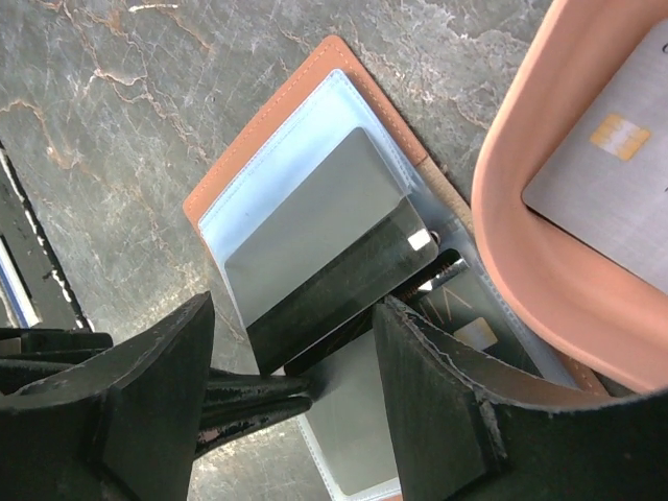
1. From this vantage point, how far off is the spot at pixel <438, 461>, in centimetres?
8.5 centimetres
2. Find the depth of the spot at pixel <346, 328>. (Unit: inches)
6.3 inches
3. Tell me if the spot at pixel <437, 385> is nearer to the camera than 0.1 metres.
yes
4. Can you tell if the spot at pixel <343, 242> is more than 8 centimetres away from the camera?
yes
